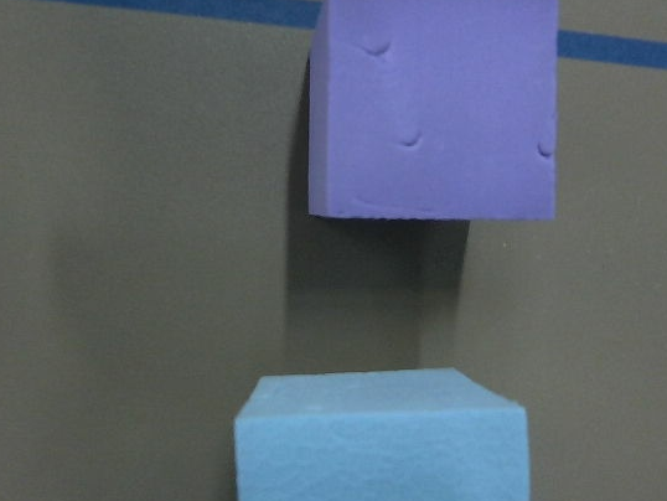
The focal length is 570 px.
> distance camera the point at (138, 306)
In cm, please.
The depth is 19.8 cm.
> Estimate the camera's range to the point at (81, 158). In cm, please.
It's 19.3 cm away.
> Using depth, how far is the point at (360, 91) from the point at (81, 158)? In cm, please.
I get 10.4 cm.
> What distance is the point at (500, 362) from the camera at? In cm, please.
Looks like 21.7 cm.
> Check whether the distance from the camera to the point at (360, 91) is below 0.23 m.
yes
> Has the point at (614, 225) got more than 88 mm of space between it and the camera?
yes
